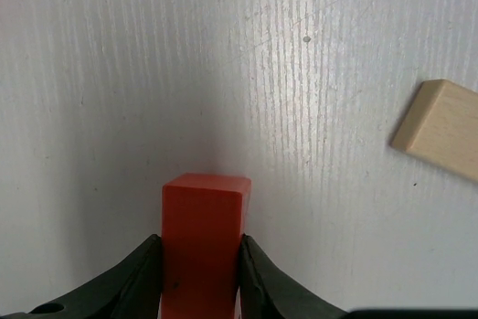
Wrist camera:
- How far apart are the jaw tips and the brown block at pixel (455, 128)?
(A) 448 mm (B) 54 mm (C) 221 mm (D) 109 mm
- (D) 109 mm
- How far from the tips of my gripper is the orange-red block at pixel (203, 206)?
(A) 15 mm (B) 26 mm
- (B) 26 mm
